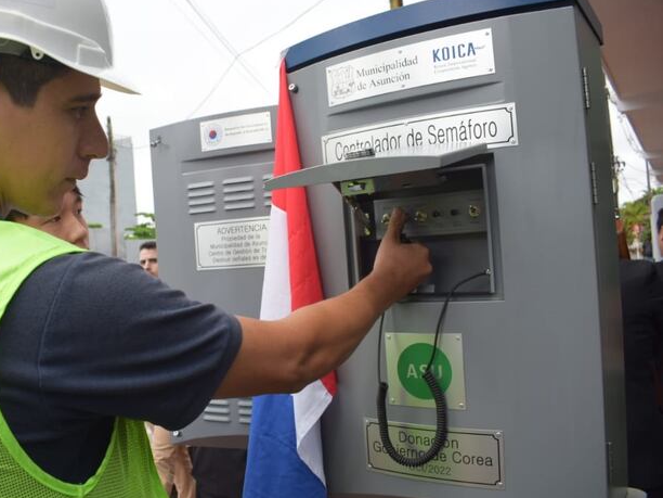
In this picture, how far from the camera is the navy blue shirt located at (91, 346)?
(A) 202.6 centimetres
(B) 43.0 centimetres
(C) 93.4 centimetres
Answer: C
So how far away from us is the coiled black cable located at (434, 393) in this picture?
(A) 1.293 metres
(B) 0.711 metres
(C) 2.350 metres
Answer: A
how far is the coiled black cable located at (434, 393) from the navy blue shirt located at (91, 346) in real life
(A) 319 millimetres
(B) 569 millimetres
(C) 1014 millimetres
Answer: B
